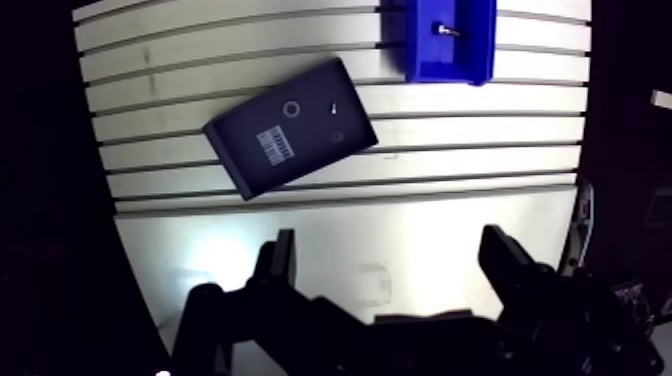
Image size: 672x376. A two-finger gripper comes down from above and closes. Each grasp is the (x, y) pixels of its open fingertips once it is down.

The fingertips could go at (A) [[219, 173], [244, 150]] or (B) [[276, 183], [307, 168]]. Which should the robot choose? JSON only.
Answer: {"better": "A", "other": "too_narrow"}

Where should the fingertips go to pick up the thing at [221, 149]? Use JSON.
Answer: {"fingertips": [[286, 159], [297, 191]]}

